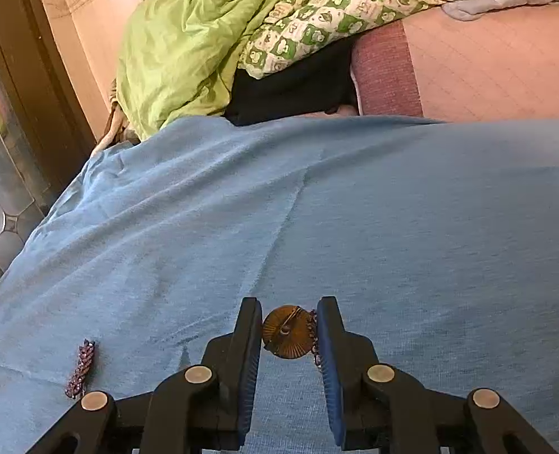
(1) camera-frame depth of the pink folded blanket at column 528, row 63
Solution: Around 40.0 centimeters.
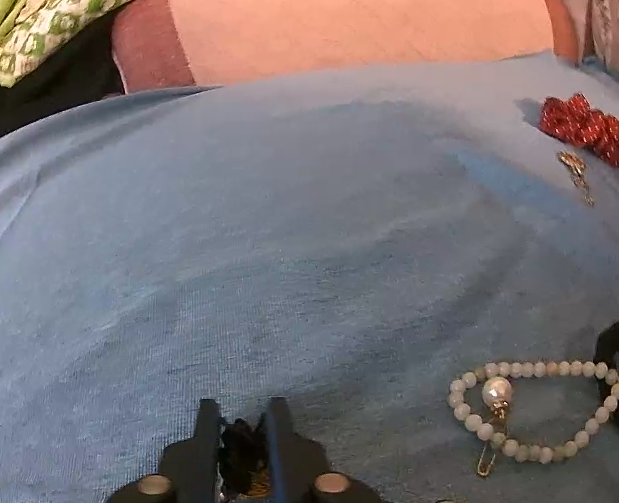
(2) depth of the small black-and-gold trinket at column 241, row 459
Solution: Around 9.9 centimeters.
